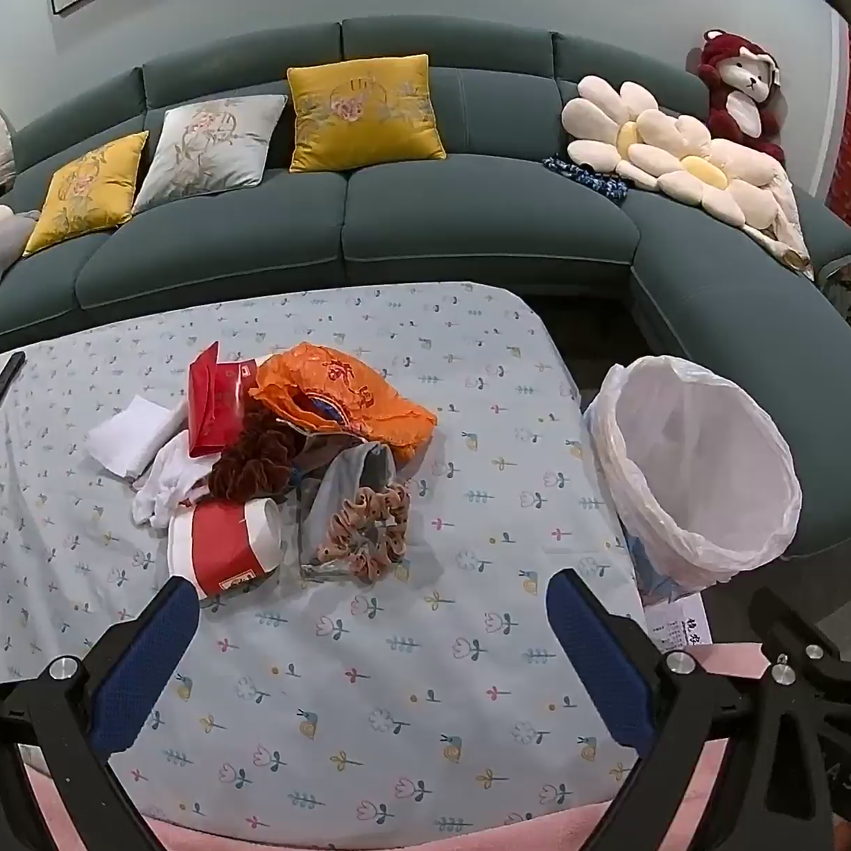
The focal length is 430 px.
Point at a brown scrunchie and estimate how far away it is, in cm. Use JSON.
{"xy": [254, 462], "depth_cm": 30.8}
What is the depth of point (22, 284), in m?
0.863
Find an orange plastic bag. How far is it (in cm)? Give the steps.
Pixel: (347, 399)
Opposite edges: (257, 368), (432, 432)
Size in the image = √((432 - 257)² + (432 - 368)²) = 186 px
True size ≈ 15.6 cm
Distance from the camera = focal length · true size / size in the image = 430 · 15.6 / 186 = 36.1 cm
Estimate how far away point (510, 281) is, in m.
0.875
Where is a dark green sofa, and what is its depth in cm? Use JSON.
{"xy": [437, 222], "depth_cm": 79.4}
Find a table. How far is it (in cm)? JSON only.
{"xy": [368, 694], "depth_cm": 25.3}
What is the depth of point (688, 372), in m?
0.369
